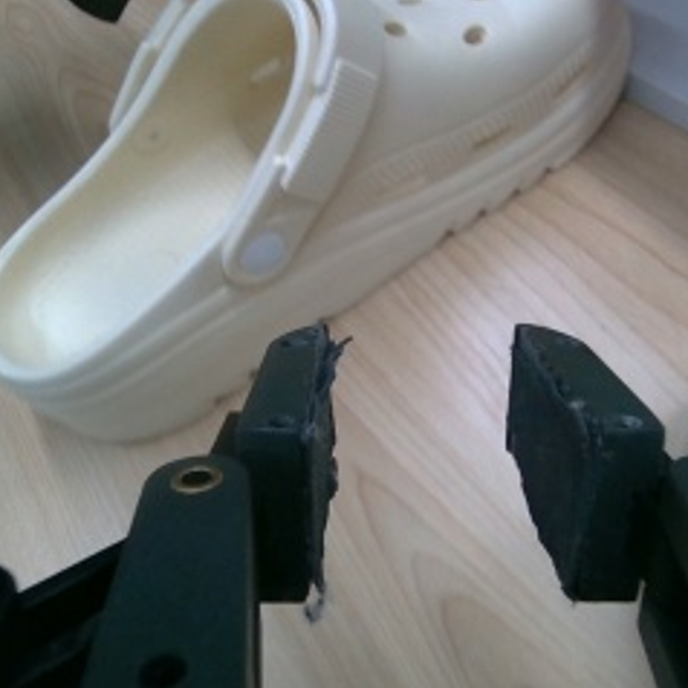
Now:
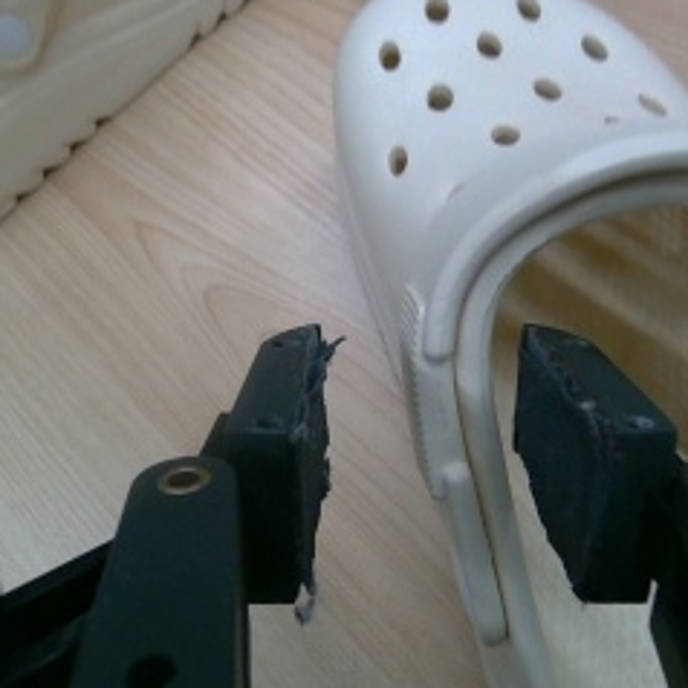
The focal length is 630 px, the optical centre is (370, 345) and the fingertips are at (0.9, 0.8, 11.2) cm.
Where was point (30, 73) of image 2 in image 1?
[270, 283]
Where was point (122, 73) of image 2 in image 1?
[360, 275]
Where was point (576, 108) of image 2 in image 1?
out of view
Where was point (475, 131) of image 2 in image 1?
out of view
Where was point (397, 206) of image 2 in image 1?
out of view
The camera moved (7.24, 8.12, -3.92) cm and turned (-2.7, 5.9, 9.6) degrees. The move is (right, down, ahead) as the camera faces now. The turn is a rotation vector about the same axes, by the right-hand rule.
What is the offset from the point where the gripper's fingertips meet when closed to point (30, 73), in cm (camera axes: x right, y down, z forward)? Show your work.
Same point in image 1: (270, 283)
Lens distortion: small
Without the rotation = (270, 283) rotated by (2.7, -5.9, -9.6) degrees = (190, 275)
Shift in y = 275 - 73 = 202 px
Pixels from centre = 275 - 345 = -70 px
Depth = (focal length * move down - pixels from centre * move ahead) / shift = (630 * 8.12 - (-70) * (-3.92)) / 202 = (5115.6 - 274.4) / 202 = 4841.2 / 202 = 24.0 cm
Right of the camera ~ -13.1 cm
Down from the camera ~ -10.5 cm
From the fingertips = (right, down, depth) - fingertips = (-13.1, -10.5, 24.0) - (0.9, 0.8, 11.2) = (-14.0, -11.3, 12.8) cm
Between the fingers? no
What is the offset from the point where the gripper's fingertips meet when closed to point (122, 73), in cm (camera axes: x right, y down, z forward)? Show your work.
Same point in image 1: (360, 275)
Lens distortion: small
Without the rotation = (360, 275) rotated by (2.7, -5.9, -9.6) degrees = (281, 252)
Shift in y = 252 - 73 = 179 px
Pixels from centre = 252 - 345 = -93 px
Depth = (focal length * move down - pixels from centre * move ahead) / shift = (630 * 8.12 - (-93) * (-3.92)) / 179 = (5115.6 - 364.56) / 179 = 4751.04 / 179 = 26.5 cm
Right of the camera = (x - centre x) * depth / focal length = (122 - 370) * 26.5 / 630 = -10.4 cm
Down from the camera = (y - centre y) * depth / focal length = (73 - 345) * 26.5 / 630 = -11.4 cm
From the fingertips = (right, down, depth) - fingertips = (-10.4, -11.4, 26.5) - (0.9, 0.8, 11.2) = (-11.3, -12.2, 15.3) cm
Between the fingers? no
